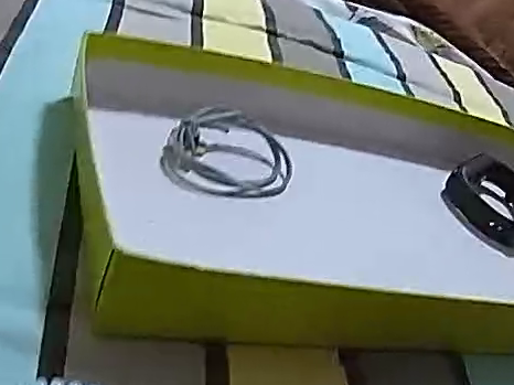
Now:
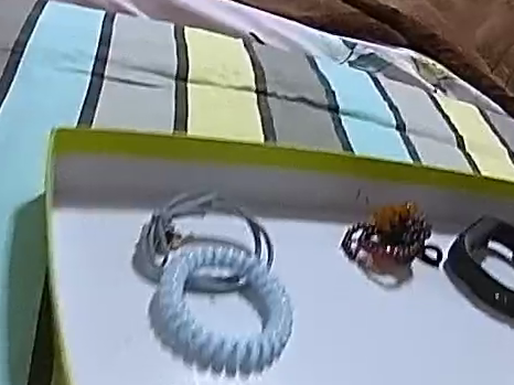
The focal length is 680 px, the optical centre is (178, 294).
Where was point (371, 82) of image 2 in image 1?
[373, 36]
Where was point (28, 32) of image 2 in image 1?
out of view
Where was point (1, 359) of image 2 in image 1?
[32, 228]
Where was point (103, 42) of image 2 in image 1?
out of view
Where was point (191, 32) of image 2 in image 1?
out of view
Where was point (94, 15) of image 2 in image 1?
out of view
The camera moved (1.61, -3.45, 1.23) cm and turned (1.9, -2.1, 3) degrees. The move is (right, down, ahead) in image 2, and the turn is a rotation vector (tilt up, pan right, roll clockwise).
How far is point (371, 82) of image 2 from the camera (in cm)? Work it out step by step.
In image 1: (373, 36)
Lens distortion: too large to triangulate
Depth ~ 48.4 cm
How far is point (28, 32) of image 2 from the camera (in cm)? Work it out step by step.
In image 1: out of view, so can't triangulate
Depth ~ 41.0 cm
